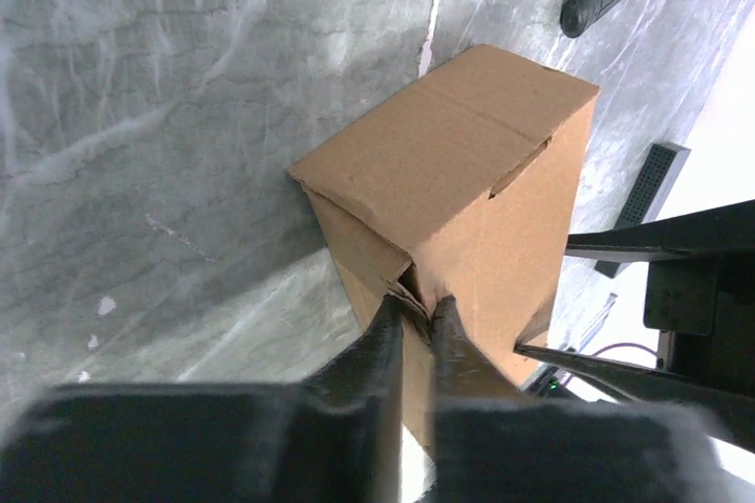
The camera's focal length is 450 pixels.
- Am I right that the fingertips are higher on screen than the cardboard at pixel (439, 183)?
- No.
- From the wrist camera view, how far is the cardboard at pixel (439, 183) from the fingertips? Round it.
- I'd put it at 4cm.
